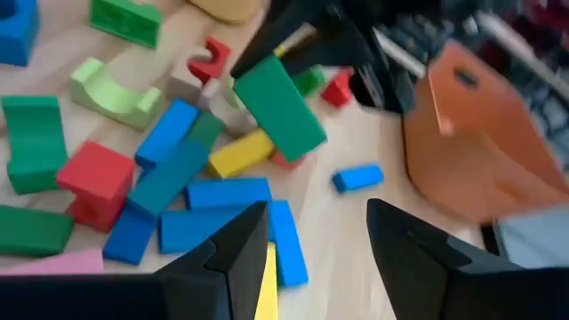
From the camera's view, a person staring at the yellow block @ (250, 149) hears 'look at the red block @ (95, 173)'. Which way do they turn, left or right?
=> left
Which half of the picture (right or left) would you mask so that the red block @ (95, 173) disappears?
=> left
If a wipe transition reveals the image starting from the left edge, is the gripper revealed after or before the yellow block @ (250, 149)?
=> after
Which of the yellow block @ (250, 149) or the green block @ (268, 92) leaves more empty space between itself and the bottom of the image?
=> the green block
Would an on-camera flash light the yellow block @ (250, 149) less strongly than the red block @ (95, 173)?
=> yes
